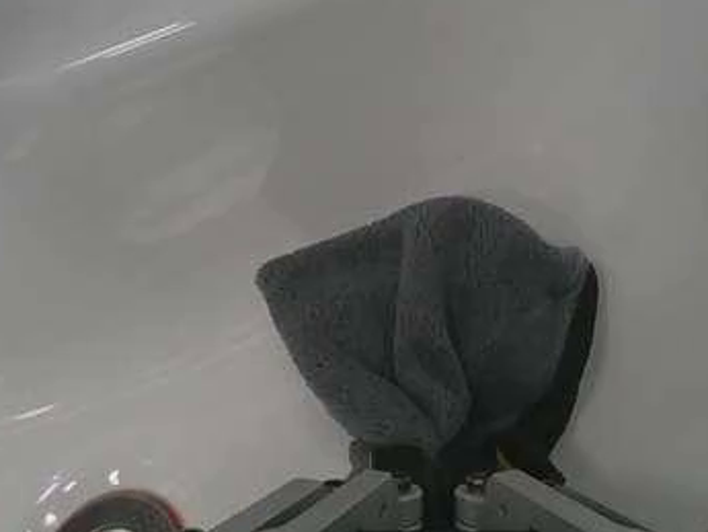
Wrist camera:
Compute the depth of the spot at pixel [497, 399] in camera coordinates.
0.195 m
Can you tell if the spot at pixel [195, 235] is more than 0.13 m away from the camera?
Yes
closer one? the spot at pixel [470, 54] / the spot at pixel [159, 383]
The spot at pixel [470, 54]
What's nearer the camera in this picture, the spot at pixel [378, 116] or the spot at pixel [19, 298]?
The spot at pixel [378, 116]
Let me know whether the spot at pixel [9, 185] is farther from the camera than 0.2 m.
Yes
